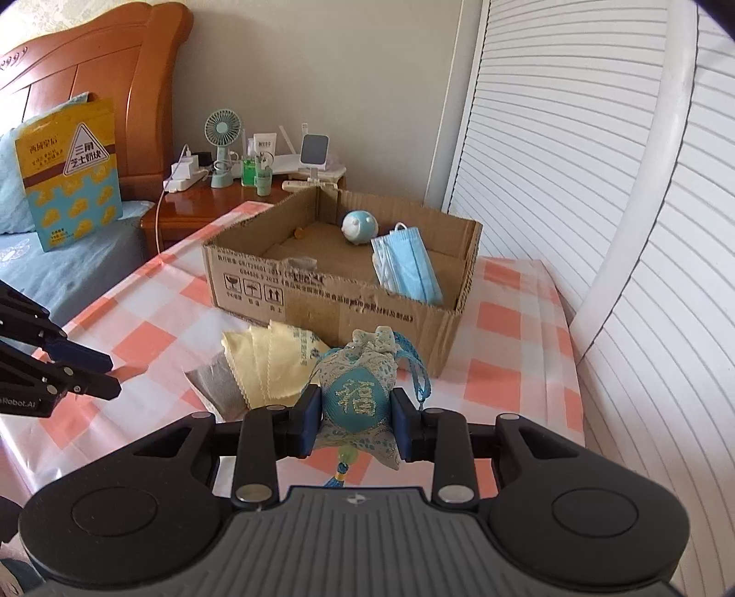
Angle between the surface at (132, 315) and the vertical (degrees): 90
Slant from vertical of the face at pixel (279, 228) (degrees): 3
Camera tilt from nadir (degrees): 54
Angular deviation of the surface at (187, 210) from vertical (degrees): 87
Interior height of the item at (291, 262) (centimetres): 6.4
